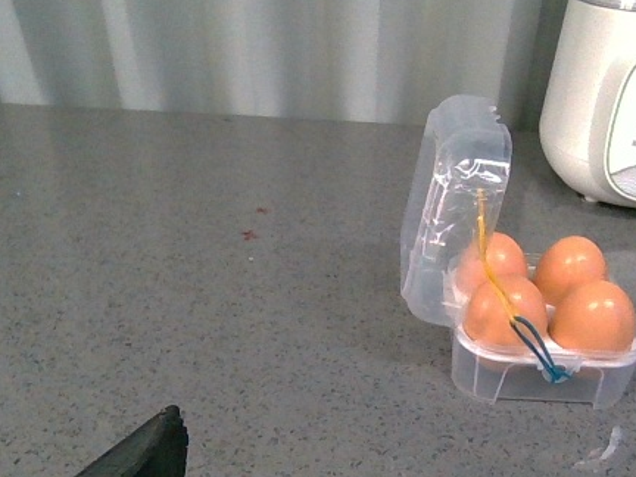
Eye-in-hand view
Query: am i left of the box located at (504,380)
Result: Yes.
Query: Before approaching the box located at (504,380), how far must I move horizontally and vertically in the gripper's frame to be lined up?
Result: Right by 2.3in / down by 4.5in.
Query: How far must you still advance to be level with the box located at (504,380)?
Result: About 6.4in.
